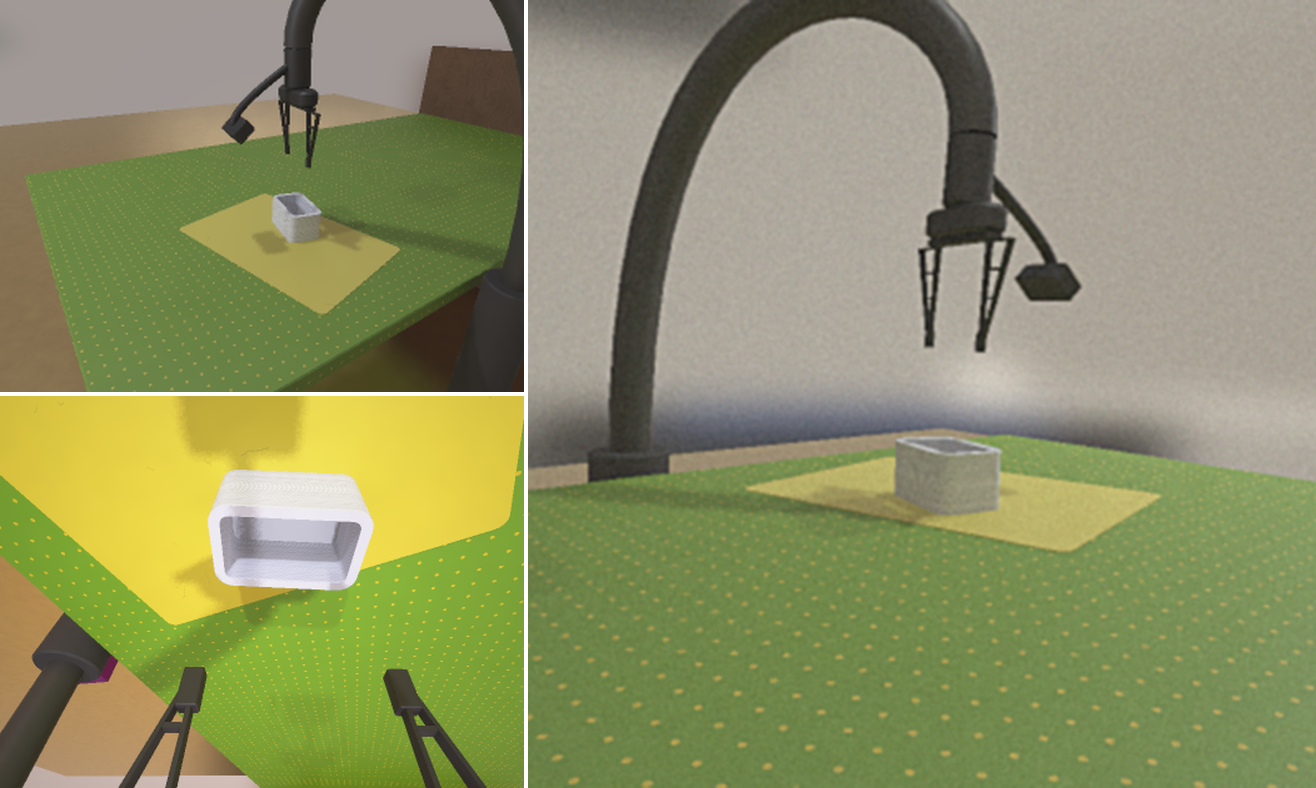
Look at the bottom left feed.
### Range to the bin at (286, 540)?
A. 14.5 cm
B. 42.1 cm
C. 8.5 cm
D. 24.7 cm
D

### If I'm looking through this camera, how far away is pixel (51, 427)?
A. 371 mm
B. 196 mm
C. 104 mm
B

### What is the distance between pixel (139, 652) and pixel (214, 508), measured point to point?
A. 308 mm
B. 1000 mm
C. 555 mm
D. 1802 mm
A

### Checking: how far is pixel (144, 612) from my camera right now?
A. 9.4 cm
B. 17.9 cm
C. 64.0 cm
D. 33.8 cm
D

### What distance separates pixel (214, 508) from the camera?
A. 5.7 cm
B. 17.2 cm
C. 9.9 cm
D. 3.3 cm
B

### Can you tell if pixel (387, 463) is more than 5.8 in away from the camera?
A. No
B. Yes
B

